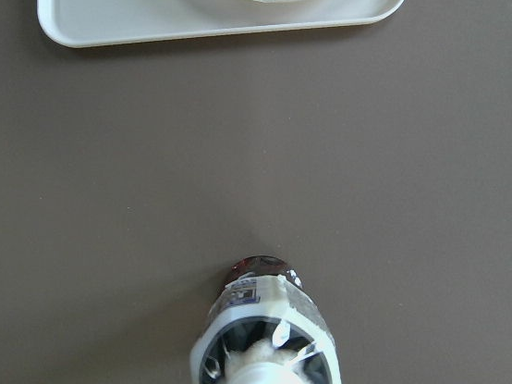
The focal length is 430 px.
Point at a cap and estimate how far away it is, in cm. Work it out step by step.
Position in the image: (262, 379)
Opposite edges: (226, 380), (301, 380)
Apparent size = 301 − 226 = 75 px
Real size ≈ 2.6 cm
Depth = focal length × real size / apparent size = 430 × 2.6 / 75 = 14.9 cm
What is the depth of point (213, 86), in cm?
35.2
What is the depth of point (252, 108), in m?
0.347
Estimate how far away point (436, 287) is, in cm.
32.5
